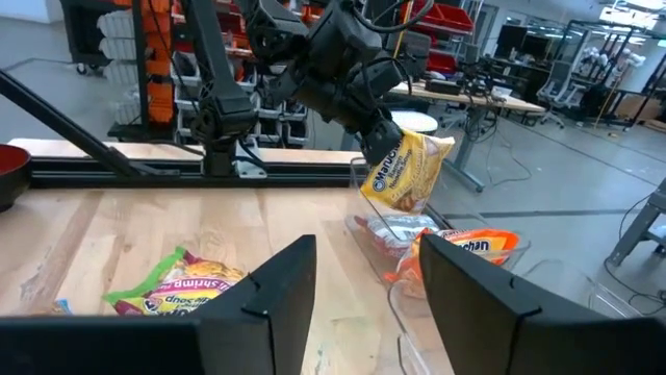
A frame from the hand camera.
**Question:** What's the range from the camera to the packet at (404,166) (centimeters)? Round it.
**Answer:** 45 centimeters

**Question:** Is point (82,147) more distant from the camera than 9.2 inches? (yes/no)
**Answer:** Yes

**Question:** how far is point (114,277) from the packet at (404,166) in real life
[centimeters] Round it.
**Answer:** 38 centimeters

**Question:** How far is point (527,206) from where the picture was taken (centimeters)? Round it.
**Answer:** 280 centimeters

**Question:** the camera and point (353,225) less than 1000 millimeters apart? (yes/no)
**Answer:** Yes

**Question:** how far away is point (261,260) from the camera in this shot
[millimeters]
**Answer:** 451 millimeters

